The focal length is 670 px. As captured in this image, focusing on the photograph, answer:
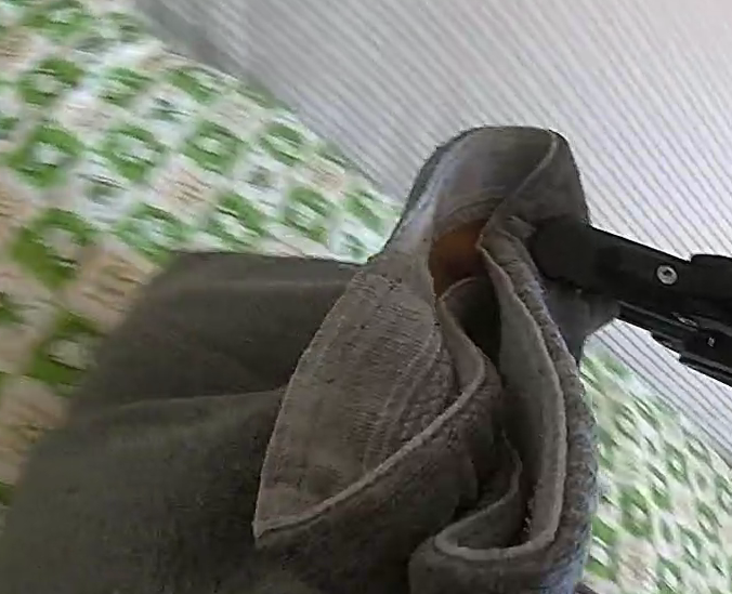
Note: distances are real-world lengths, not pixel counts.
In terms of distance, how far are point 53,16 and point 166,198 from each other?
0.180 meters

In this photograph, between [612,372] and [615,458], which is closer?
[615,458]

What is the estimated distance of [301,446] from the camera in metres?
0.089

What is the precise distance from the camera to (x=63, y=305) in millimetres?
309

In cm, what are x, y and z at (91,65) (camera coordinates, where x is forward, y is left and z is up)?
(40.7, 18.6, 16.2)

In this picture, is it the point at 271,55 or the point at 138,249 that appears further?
the point at 271,55

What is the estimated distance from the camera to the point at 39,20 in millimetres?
405

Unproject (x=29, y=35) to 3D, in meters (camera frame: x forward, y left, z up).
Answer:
(0.394, 0.232, 0.188)

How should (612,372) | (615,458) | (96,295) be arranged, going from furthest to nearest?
(612,372)
(615,458)
(96,295)

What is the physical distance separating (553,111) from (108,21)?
14.17 inches

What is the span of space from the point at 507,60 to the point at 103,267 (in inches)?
13.77

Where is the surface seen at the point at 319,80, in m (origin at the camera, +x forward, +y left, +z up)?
(0.536, 0.041, 0.181)

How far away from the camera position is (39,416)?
0.875 ft

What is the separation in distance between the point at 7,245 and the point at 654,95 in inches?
19.28

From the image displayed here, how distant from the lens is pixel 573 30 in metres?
0.494

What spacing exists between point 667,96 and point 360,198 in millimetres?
274

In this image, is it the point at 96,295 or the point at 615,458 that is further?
the point at 615,458

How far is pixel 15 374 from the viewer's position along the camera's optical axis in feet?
0.892

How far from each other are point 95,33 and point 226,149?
13.5cm

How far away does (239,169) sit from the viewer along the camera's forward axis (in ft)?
1.476

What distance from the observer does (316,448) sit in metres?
0.089

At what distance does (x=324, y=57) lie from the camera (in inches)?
20.67

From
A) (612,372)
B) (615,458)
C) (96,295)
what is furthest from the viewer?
(612,372)
